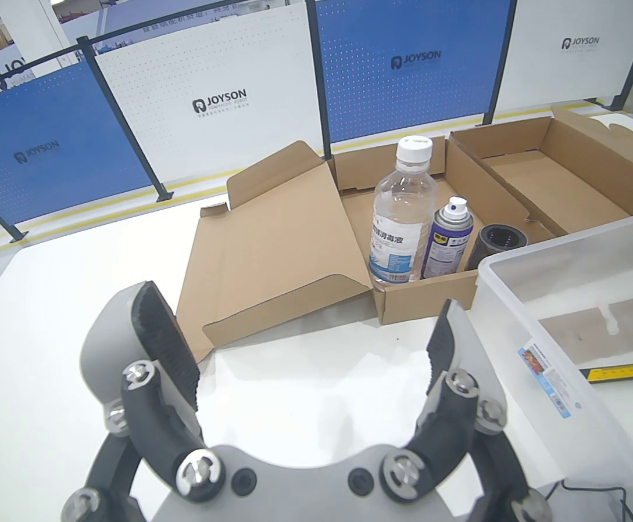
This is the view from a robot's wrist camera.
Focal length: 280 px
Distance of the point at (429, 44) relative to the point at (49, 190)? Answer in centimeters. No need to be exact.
About 324cm.
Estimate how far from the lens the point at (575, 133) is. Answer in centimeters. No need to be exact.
About 50cm.
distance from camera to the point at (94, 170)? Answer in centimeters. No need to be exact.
About 220cm.
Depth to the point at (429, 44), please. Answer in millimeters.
About 2102mm.
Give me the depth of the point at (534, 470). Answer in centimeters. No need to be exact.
About 22cm.
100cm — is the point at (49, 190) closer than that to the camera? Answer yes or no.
No.
